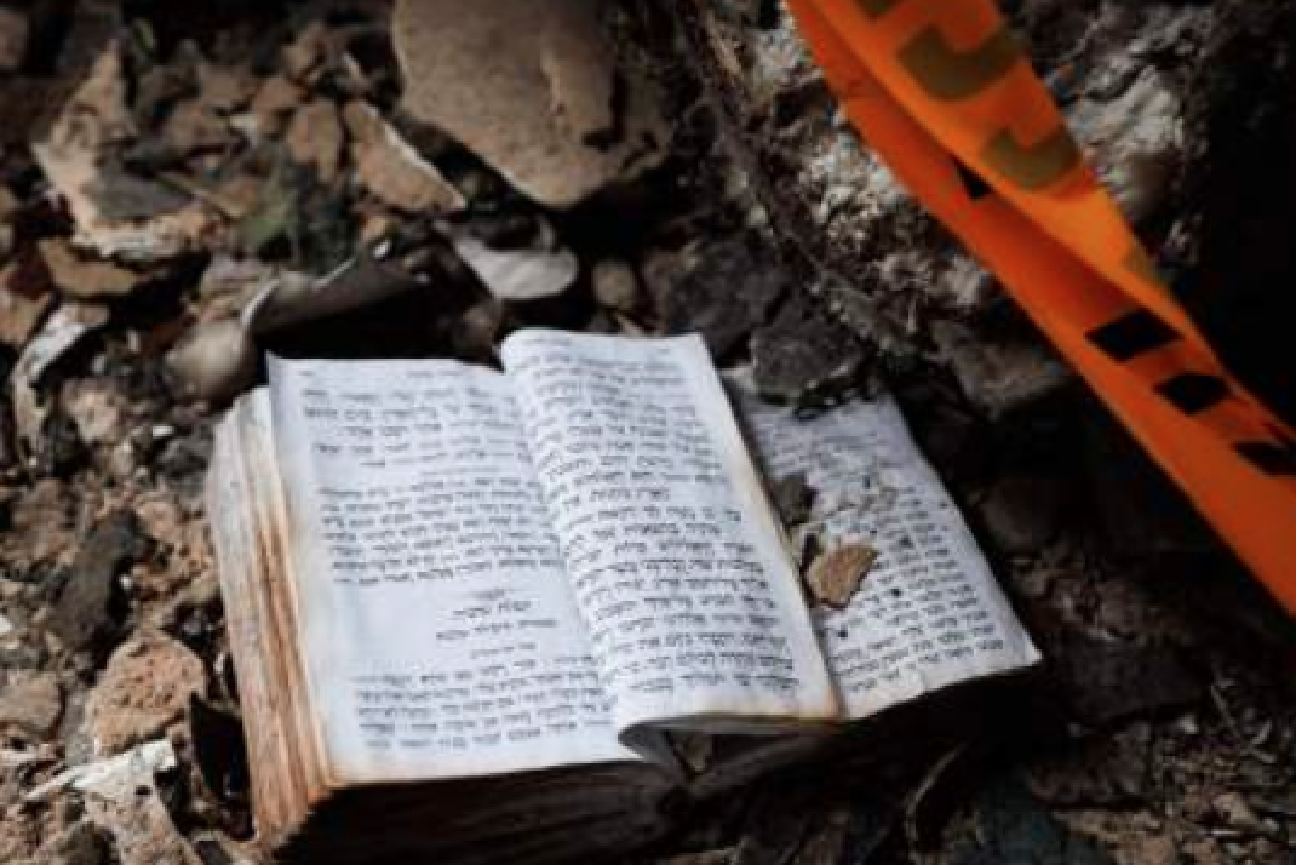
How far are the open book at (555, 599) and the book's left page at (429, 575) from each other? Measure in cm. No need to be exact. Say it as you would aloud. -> four centimetres
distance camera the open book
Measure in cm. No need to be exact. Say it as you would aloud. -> fifty-eight centimetres
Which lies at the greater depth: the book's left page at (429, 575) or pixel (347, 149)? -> pixel (347, 149)
